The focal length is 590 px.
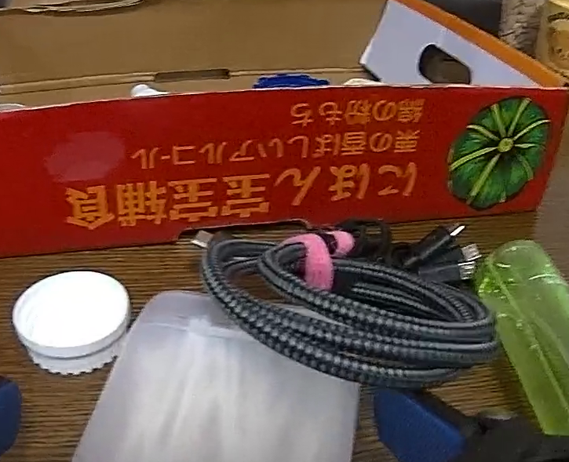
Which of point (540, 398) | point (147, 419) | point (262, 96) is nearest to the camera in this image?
point (147, 419)

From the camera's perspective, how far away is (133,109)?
0.211 metres

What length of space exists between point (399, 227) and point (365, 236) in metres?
0.060

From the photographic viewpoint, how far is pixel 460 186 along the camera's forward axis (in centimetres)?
27.2

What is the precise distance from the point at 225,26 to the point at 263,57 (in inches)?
1.56

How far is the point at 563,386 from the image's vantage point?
16.4 cm

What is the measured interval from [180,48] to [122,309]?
0.285m

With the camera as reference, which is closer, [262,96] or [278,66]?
[262,96]

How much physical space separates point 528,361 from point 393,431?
0.077m

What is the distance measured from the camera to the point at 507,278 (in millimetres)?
206

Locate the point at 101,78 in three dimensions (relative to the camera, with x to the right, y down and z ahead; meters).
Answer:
(-0.137, -0.117, 0.420)

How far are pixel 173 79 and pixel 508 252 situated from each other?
0.298 meters

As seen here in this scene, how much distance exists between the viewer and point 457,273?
0.741ft

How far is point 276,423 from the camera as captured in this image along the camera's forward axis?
130 millimetres

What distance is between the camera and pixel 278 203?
25.3 centimetres

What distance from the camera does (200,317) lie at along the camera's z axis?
0.153 meters

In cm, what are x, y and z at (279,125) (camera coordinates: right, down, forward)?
(-0.2, -4.2, 23.1)

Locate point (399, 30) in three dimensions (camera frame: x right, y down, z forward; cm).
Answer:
(9.0, -15.0, 42.0)

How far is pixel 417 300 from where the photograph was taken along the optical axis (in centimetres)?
18.2

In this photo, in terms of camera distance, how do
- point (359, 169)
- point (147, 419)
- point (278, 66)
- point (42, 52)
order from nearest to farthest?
1. point (147, 419)
2. point (359, 169)
3. point (42, 52)
4. point (278, 66)

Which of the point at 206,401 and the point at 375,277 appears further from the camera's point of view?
the point at 375,277
